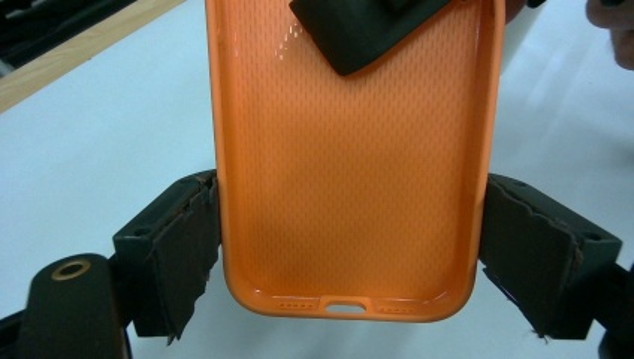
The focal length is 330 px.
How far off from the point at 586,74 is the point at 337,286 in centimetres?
32.0

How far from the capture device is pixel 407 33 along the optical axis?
0.083m

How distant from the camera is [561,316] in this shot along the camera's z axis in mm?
63

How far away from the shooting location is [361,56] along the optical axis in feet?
0.276

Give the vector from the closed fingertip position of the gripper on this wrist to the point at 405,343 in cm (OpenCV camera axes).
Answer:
(4.0, 8.3, 6.6)

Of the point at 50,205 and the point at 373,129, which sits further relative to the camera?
the point at 50,205

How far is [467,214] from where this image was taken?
0.293ft

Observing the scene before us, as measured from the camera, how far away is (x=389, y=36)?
82mm

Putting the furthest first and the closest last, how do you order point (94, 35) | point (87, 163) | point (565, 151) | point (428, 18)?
point (94, 35) → point (87, 163) → point (565, 151) → point (428, 18)

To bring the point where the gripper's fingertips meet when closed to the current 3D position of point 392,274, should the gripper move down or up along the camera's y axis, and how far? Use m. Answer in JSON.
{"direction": "down", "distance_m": 0.020}

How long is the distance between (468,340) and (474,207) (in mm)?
130

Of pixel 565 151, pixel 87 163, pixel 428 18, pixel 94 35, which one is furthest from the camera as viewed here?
pixel 94 35

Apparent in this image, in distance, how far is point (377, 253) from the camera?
96 mm

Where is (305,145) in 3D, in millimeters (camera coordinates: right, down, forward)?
(-3, -10, 93)

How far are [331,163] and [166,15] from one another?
0.384m

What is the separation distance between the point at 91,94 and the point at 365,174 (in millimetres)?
325

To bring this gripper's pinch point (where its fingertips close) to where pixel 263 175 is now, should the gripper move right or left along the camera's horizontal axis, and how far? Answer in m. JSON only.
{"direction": "left", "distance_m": 0.025}

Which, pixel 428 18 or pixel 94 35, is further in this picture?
pixel 94 35

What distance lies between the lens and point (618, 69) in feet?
0.925

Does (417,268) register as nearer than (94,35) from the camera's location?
Yes

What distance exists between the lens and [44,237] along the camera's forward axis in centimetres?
22.9

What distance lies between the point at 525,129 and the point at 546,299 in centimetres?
23.1

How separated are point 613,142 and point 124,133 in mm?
390

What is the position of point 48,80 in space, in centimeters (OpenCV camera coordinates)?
(-30.0, -11.2, 35.9)

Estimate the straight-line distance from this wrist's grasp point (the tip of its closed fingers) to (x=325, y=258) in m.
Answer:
0.024

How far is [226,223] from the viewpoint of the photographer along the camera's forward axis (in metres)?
0.089

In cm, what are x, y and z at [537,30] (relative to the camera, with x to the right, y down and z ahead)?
(21.7, -14.7, 31.7)
